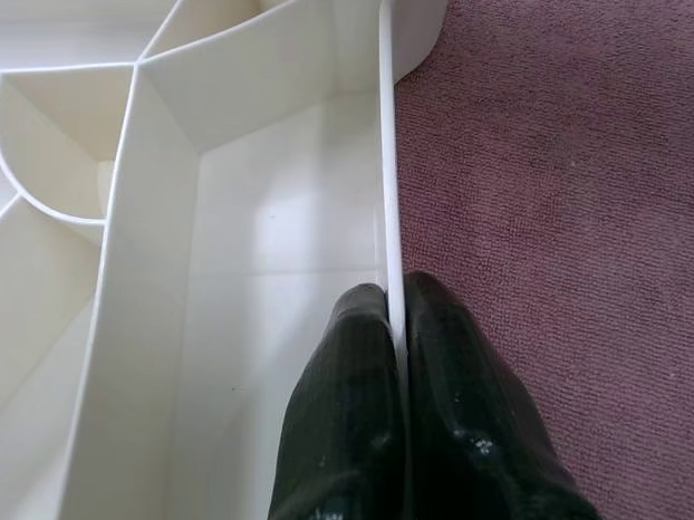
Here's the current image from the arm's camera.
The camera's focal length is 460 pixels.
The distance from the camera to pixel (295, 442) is 2.4 inches.
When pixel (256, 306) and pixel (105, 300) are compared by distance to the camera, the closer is pixel (105, 300).
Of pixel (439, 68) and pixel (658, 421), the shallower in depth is pixel (658, 421).
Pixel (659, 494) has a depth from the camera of 4.1 inches.
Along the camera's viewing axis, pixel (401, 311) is 3.0 inches out.
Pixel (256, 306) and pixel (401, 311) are 2.7 inches apart.
